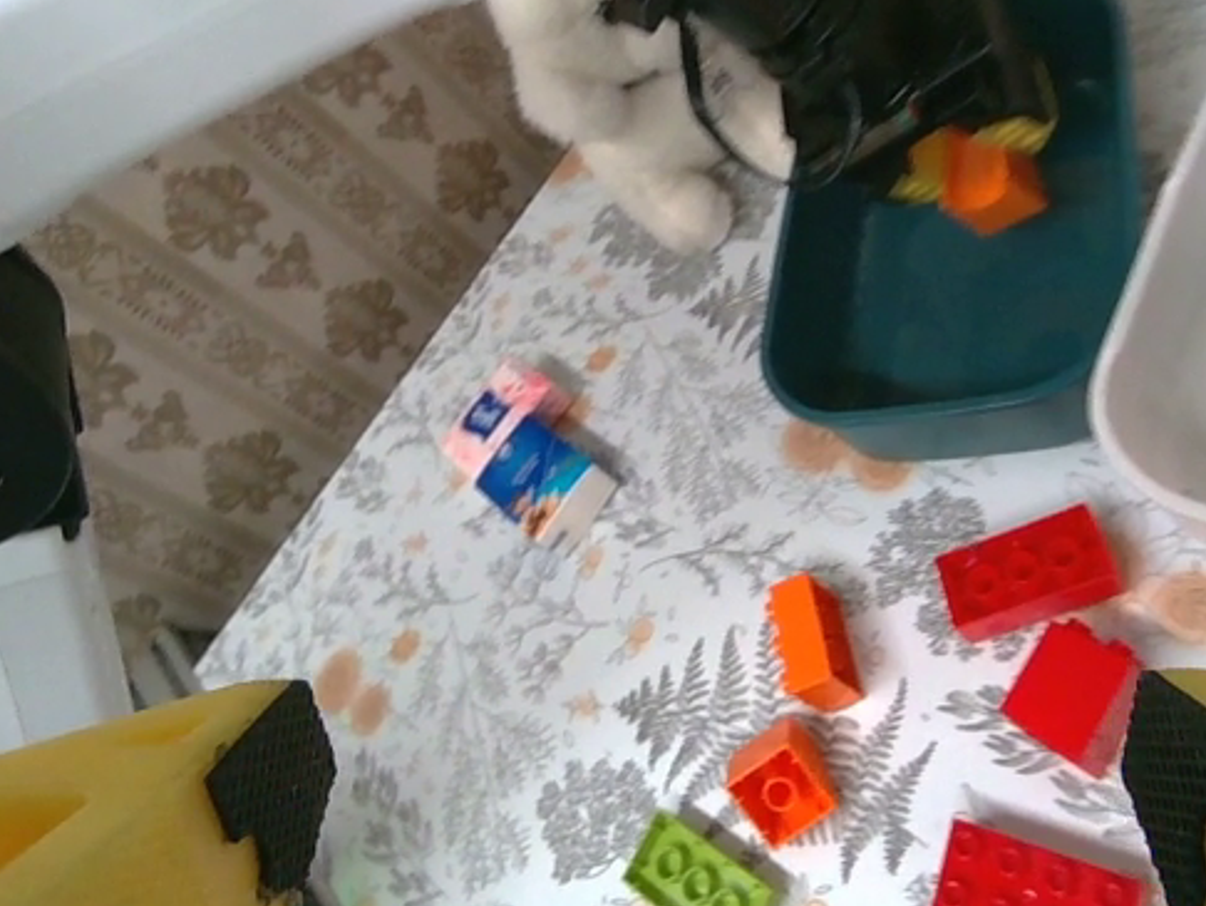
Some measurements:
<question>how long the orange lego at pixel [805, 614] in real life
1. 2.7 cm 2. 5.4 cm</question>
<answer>2</answer>
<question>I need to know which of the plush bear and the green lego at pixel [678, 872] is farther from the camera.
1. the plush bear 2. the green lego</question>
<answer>1</answer>
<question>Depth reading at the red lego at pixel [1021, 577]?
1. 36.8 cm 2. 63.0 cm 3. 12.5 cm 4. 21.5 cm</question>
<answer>1</answer>
